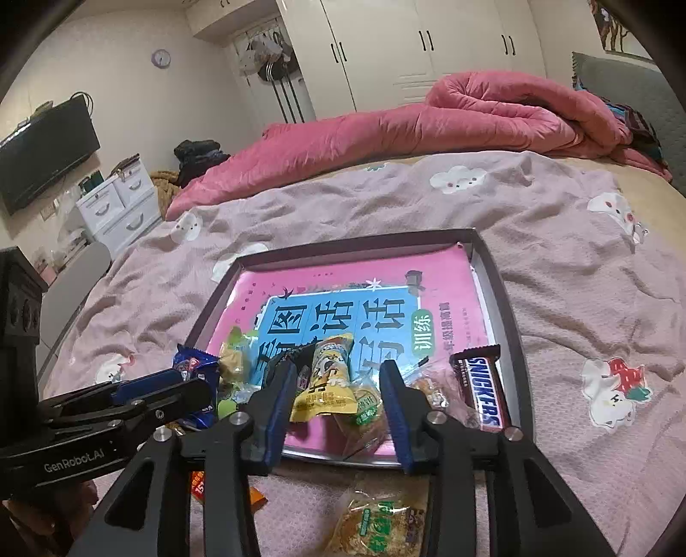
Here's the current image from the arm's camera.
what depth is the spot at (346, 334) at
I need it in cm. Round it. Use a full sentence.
The estimated depth of the spot at (346, 334) from the camera is 23 centimetres.
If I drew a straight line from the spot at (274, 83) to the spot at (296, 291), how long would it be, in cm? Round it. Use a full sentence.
The Euclidean distance from the spot at (274, 83) to the spot at (296, 291) measures 331 centimetres.
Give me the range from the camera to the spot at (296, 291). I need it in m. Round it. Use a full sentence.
Measured from the camera, the spot at (296, 291) is 0.30 metres away.
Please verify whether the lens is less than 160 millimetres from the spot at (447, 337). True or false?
False.
